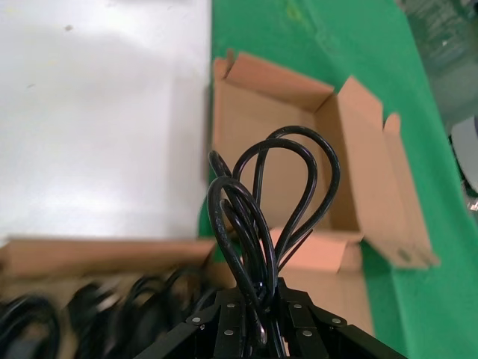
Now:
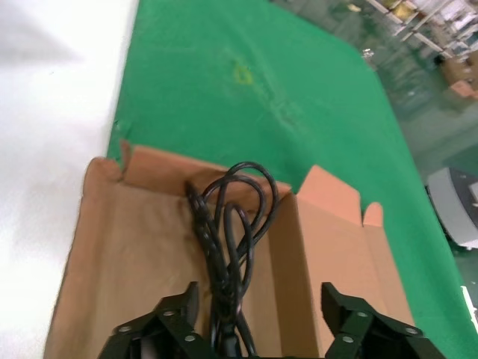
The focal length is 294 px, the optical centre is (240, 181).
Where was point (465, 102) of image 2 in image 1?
out of view
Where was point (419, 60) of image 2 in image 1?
[457, 7]
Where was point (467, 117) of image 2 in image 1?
out of view
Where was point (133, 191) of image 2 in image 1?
[230, 86]
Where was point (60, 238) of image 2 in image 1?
[194, 109]
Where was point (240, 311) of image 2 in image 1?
[304, 153]
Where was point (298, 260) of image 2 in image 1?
[338, 135]
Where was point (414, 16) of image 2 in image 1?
out of view
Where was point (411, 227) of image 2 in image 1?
[423, 138]
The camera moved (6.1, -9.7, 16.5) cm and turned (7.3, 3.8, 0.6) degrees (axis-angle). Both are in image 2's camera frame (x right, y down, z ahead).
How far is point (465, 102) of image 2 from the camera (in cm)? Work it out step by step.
Same point in image 1: out of view, so can't triangulate
Depth: about 402.4 cm
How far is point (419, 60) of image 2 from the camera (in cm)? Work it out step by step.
Same point in image 1: (457, 7)
Lens distortion: small
Corrected for the turn = (457, 7) rotated by (-7.3, -3.8, -0.6) degrees = (415, 58)
Disparity in x = 415 - 419 = -4 px, too small to triangulate
Depth: about 395.3 cm
